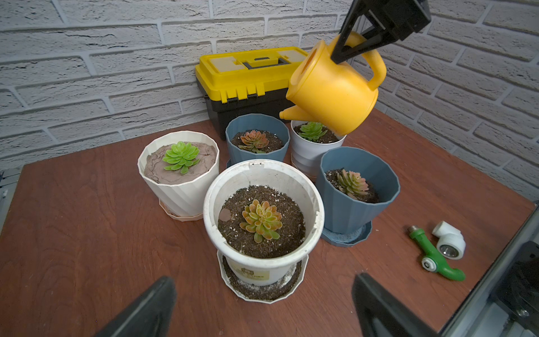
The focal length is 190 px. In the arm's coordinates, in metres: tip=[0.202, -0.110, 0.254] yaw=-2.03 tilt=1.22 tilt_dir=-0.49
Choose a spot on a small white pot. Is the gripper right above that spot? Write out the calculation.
Small white pot: pixel (309, 158)
Going straight down, the gripper lands at: (251, 334)
Offset right in the image ≈ 0.119 m
Offset up in the image ≈ 0.296 m
Image right, in the arm's axes = (cos(yaw), sin(yaw)) = (cos(-2.03), sin(-2.03)) = (-0.443, -0.896)
Image up, in the arm's axes = (-sin(yaw), cos(yaw)) = (0.896, -0.443)
Move = offset right × image right + offset up × image up = 0.119 × (-0.443, -0.896) + 0.296 × (0.896, -0.443) = (0.212, -0.238) m
Target = tip + move = (0.202, -0.110) + (0.212, -0.238) = (0.414, -0.348) m
Length of the move = √(0.212² + (-0.238)²) = 0.319 m
Lined up (within 0.02 m)? 0.319 ≥ 0.02, so no
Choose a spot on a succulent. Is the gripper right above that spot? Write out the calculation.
Succulent: pixel (312, 131)
Going straight down, the gripper lands at: (251, 334)
Offset right in the image ≈ 0.127 m
Offset up in the image ≈ 0.346 m
Image right, in the arm's axes = (cos(yaw), sin(yaw)) = (cos(-2.03), sin(-2.03)) = (-0.443, -0.896)
Image up, in the arm's axes = (-sin(yaw), cos(yaw)) = (0.896, -0.443)
Move = offset right × image right + offset up × image up = 0.127 × (-0.443, -0.896) + 0.346 × (0.896, -0.443) = (0.254, -0.267) m
Target = tip + move = (0.202, -0.110) + (0.254, -0.267) = (0.456, -0.377) m
Length of the move = √(0.254² + (-0.267)²) = 0.369 m
Lined up (within 0.02 m)? 0.369 ≥ 0.02, so no
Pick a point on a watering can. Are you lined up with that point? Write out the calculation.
Watering can: pixel (332, 93)
Going straight down, the gripper lands at: (251, 334)
Offset right in the image ≈ 0.103 m
Offset up in the image ≈ 0.244 m
Image right, in the arm's axes = (cos(yaw), sin(yaw)) = (cos(-2.03), sin(-2.03)) = (-0.443, -0.896)
Image up, in the arm's axes = (-sin(yaw), cos(yaw)) = (0.896, -0.443)
Move = offset right × image right + offset up × image up = 0.103 × (-0.443, -0.896) + 0.244 × (0.896, -0.443) = (0.173, -0.200) m
Target = tip + move = (0.202, -0.110) + (0.173, -0.200) = (0.375, -0.310) m
Length of the move = √(0.173² + (-0.200)²) = 0.264 m
Lined up (within 0.02 m)? 0.264 ≥ 0.02, so no
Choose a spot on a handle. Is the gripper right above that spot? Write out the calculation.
Handle: pixel (376, 66)
Going straight down, the gripper lands at: (251, 334)
Offset right in the image ≈ 0.159 m
Offset up in the image ≈ 0.259 m
Image right, in the arm's axes = (cos(yaw), sin(yaw)) = (cos(-2.03), sin(-2.03)) = (-0.443, -0.896)
Image up, in the arm's axes = (-sin(yaw), cos(yaw)) = (0.896, -0.443)
Move = offset right × image right + offset up × image up = 0.159 × (-0.443, -0.896) + 0.259 × (0.896, -0.443) = (0.162, -0.257) m
Target = tip + move = (0.202, -0.110) + (0.162, -0.257) = (0.364, -0.367) m
Length of the move = √(0.162² + (-0.257)²) = 0.304 m
Lined up (within 0.02 m)? 0.304 ≥ 0.02, so no
